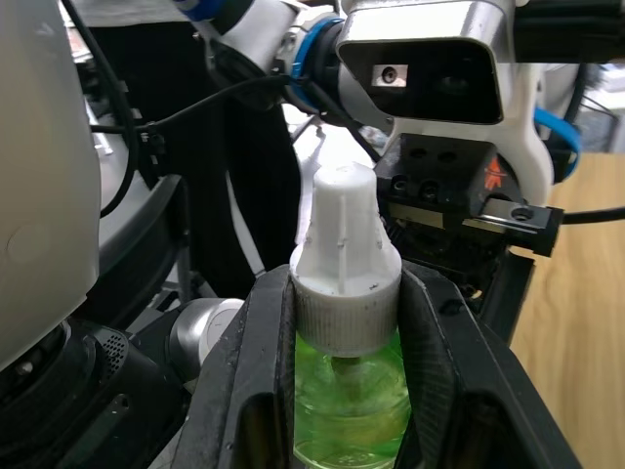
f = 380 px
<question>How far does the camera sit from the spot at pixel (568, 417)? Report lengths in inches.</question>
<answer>The camera is 9 inches from the spot at pixel (568, 417).</answer>
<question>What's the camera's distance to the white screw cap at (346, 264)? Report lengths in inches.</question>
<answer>Its depth is about 3 inches.</answer>
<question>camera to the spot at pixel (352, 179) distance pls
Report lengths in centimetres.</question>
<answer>Depth: 8 centimetres.</answer>
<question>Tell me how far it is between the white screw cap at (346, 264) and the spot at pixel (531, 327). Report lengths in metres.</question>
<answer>About 0.28 metres apart.</answer>
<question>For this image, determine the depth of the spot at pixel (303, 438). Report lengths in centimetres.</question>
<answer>11 centimetres or so.</answer>
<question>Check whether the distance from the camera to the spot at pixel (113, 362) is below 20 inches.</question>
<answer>yes</answer>
